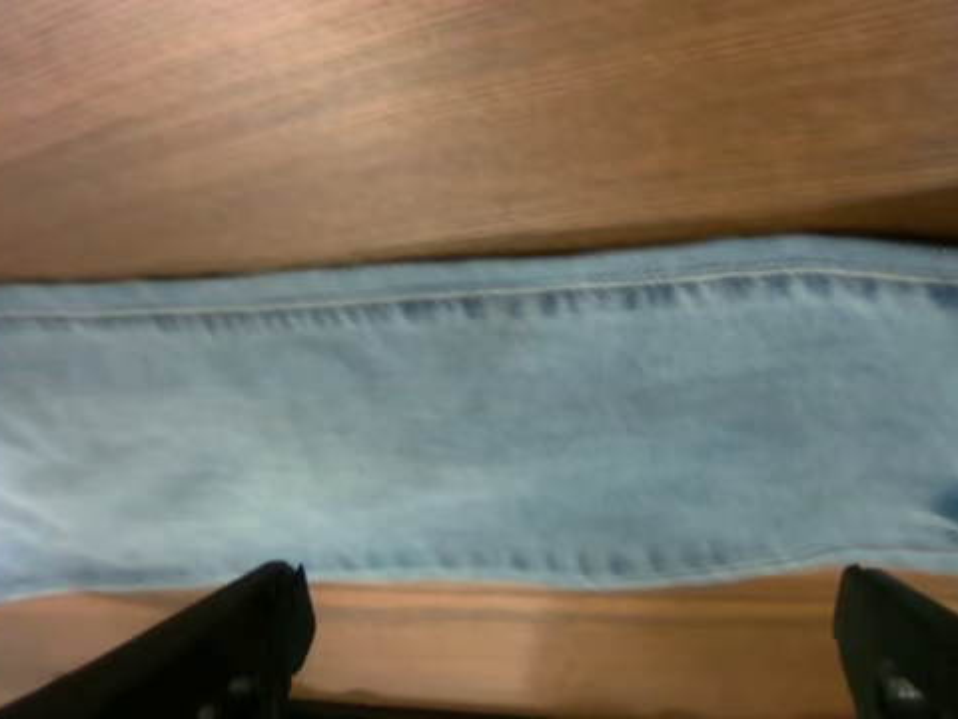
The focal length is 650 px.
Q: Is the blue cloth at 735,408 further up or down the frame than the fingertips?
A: Up.
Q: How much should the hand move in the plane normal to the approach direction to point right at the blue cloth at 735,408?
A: Right 56 millimetres, then down 40 millimetres.
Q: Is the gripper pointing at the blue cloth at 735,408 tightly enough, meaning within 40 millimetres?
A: No.
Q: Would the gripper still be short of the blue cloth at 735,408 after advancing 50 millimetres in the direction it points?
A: Yes.
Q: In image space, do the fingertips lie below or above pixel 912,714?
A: Above.
